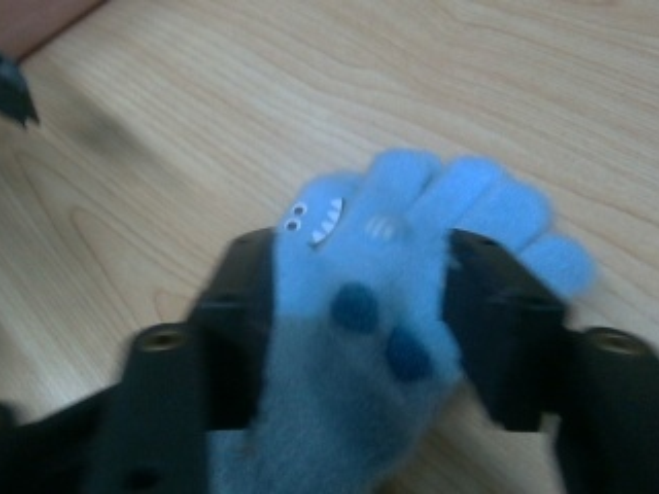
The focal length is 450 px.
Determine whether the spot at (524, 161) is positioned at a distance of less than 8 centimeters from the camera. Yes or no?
no
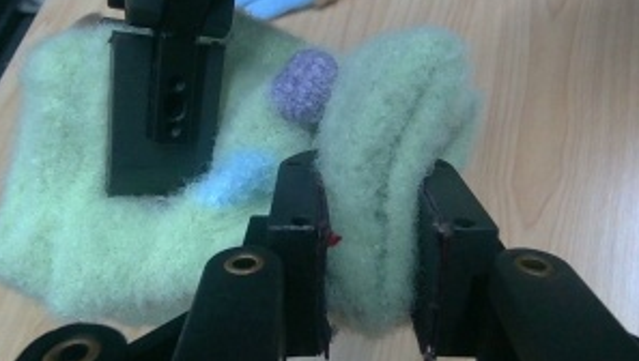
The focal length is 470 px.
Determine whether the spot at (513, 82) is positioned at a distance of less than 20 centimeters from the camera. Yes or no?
no
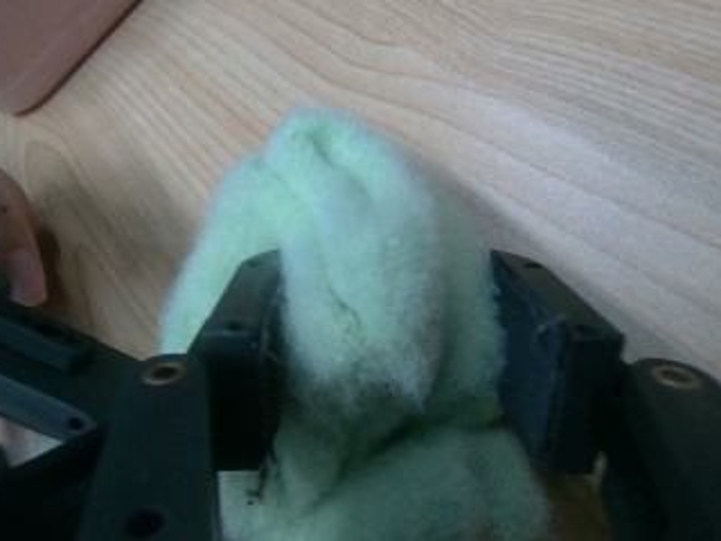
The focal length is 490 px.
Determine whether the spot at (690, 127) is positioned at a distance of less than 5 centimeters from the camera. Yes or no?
no
